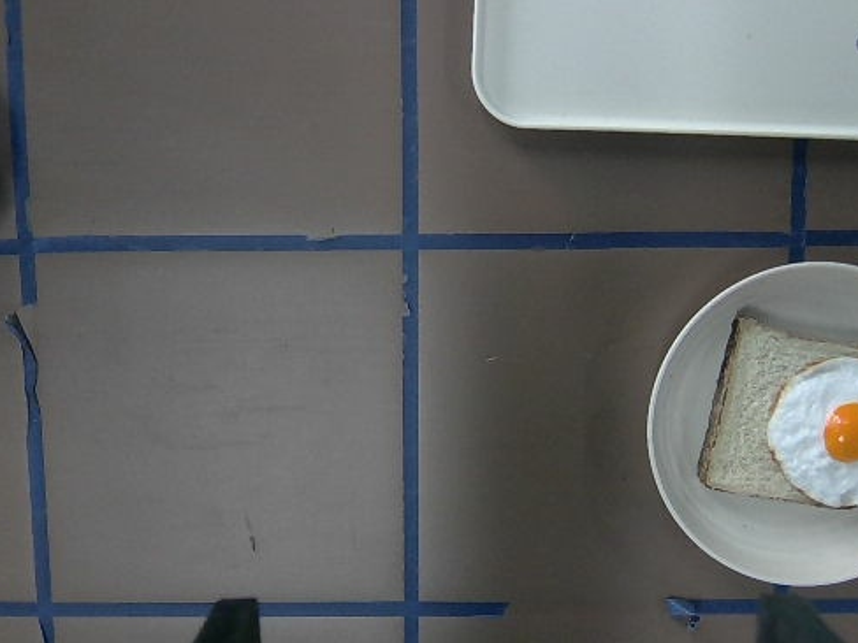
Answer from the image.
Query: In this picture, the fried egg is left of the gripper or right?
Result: Right
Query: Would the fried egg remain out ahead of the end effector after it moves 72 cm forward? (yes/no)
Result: No
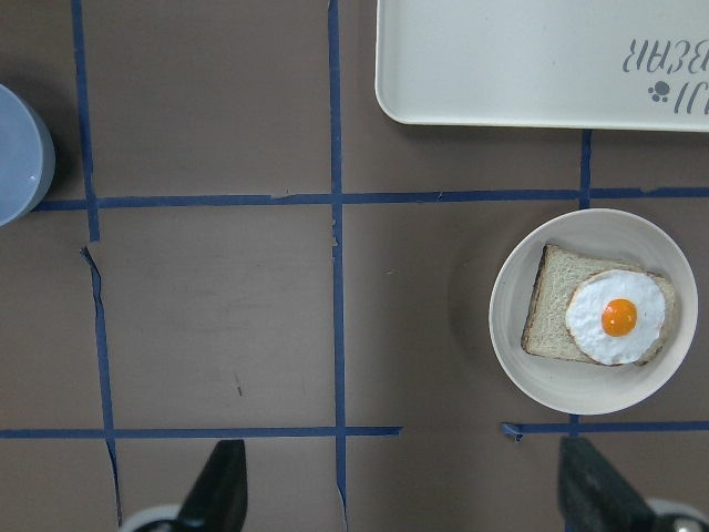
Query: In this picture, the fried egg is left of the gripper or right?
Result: Right
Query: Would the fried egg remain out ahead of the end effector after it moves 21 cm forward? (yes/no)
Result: Yes
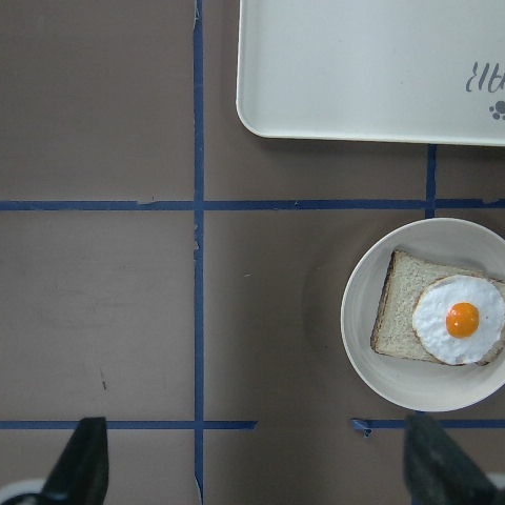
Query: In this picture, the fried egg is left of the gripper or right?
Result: Right
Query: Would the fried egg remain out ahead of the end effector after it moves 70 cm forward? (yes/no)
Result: No
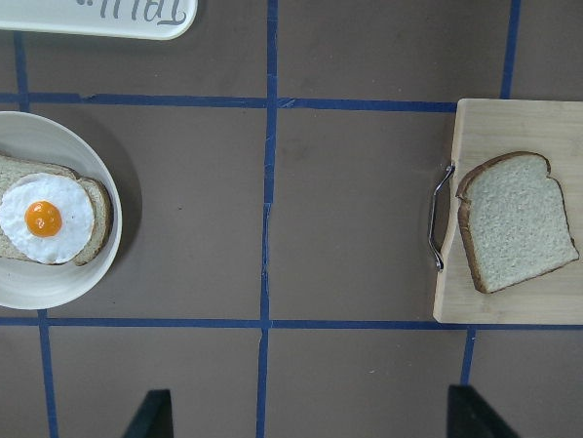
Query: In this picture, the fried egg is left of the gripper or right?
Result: Left
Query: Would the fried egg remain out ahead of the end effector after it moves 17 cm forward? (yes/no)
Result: Yes
